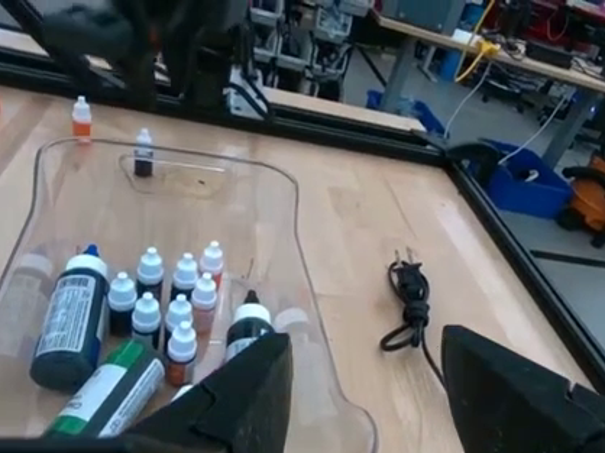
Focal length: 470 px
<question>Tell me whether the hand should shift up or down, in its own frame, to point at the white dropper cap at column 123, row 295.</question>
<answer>down</answer>
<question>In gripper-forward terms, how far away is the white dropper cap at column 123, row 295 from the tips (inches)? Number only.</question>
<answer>7.2</answer>
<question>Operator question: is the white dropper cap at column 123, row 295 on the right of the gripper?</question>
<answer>no</answer>
